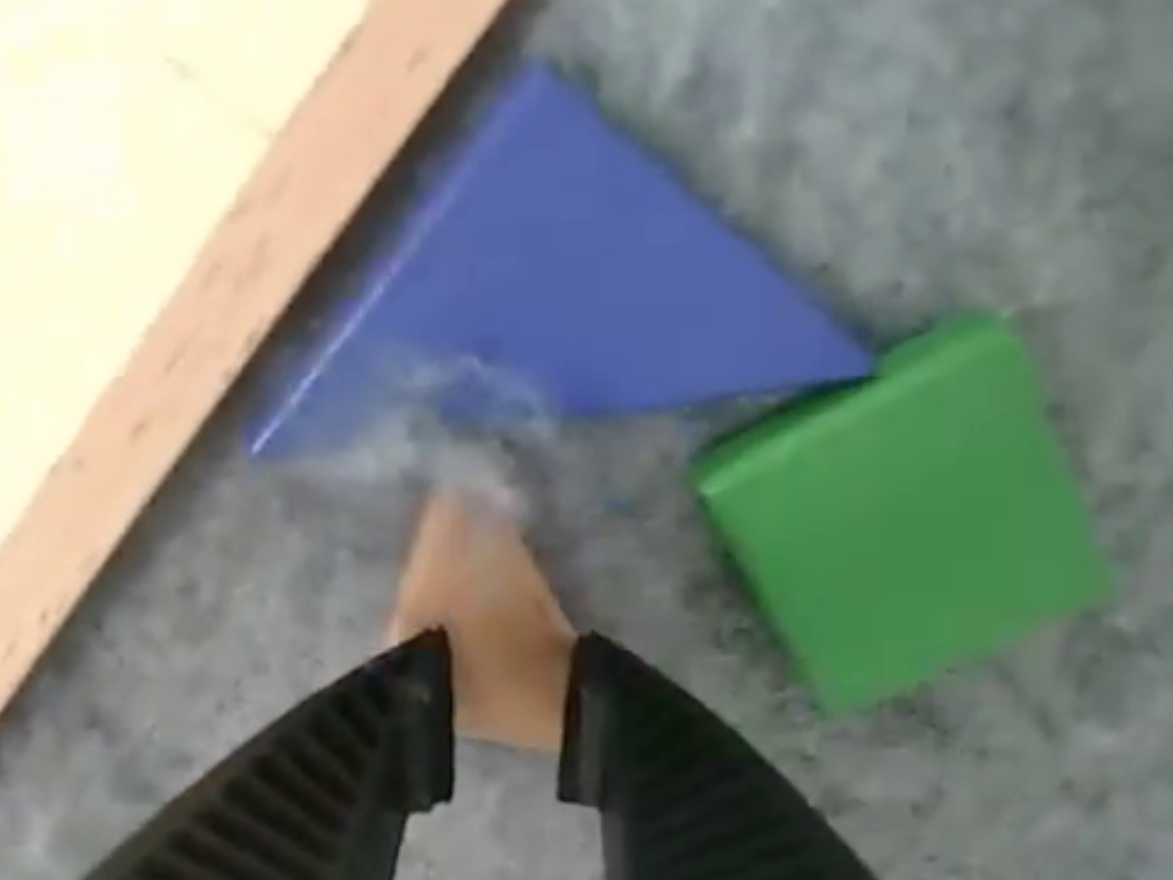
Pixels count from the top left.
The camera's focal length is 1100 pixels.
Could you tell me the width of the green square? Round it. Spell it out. three centimetres
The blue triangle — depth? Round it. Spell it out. ten centimetres
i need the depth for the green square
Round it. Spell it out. eleven centimetres
